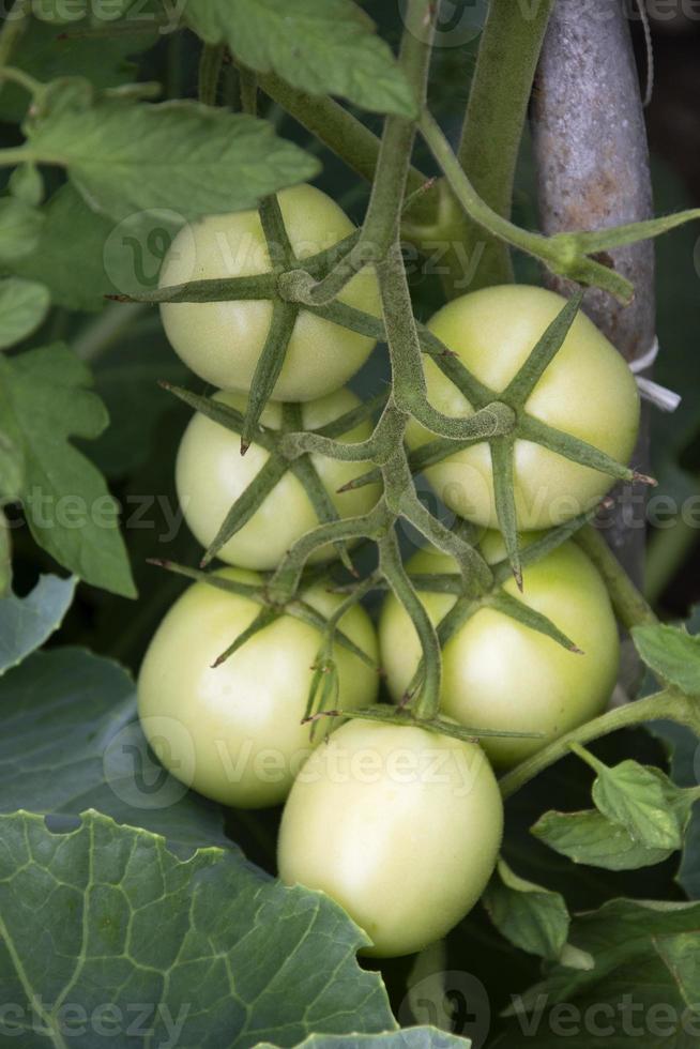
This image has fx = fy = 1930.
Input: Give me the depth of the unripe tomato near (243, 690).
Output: 47.5 cm
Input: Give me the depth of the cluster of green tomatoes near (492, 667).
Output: 47.1 cm
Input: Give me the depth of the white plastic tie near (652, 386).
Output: 51.8 cm
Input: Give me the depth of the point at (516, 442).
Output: 44.7 cm
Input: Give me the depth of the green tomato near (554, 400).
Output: 44.6 cm
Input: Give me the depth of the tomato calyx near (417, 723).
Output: 45.8 cm
